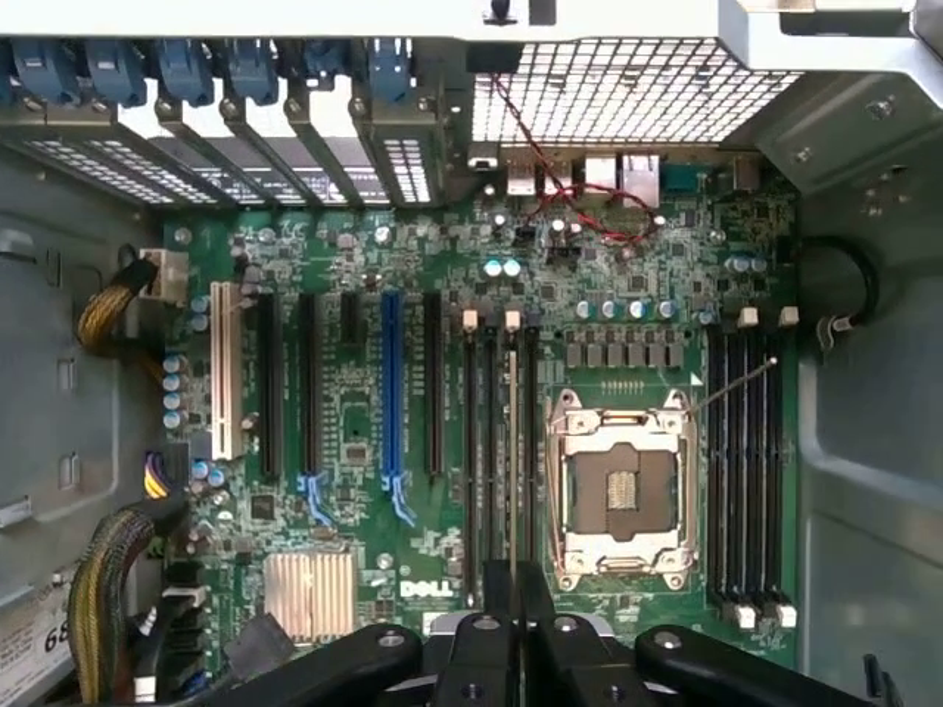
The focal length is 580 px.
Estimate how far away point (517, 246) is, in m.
0.297
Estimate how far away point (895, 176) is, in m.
0.215
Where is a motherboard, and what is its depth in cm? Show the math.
Position in the image: (414, 396)
Opposite edges: (164, 420), (794, 415)
Size in pixels = √((794 - 164)² + (420 - 415)²) = 630 px
Actual size ≈ 32.0 cm
Distance from the camera = focal length · actual size / size in pixels = 580 · 32.0 / 630 = 29.5 cm
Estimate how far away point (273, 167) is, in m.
0.233
